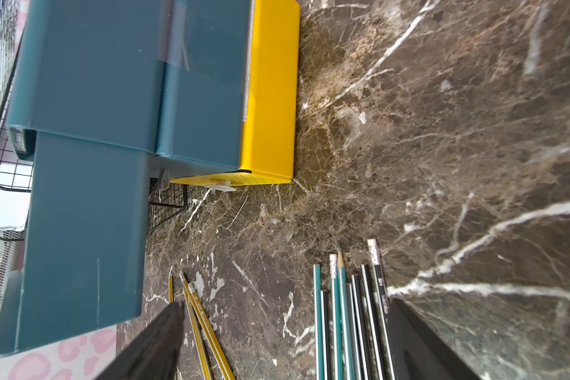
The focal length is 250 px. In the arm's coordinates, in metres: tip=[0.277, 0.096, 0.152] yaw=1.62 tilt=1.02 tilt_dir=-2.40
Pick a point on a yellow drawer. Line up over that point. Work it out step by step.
Yellow drawer: pixel (269, 85)
Going straight down, the gripper lands at: (414, 281)
Gap right in the picture ≈ -0.099 m
Gap up in the picture ≈ 0.173 m
Picture right, in the arm's axes = (cos(yaw), sin(yaw)) = (cos(1.62), sin(1.62)) = (-0.049, 0.999)
Picture up, in the arm's axes = (-sin(yaw), cos(yaw)) = (-0.999, -0.049)
Move = gap right × picture right + gap up × picture up = -0.099 × (-0.049, 0.999) + 0.173 × (-0.999, -0.049) = (-0.168, -0.107) m
Target = tip + move = (0.277, 0.096) + (-0.168, -0.107) = (0.109, -0.011) m
Length of the move = √((-0.168)² + (-0.107)²) = 0.199 m
Lined up before the move (within 0.02 m)? 0.199 ≥ 0.02, so no
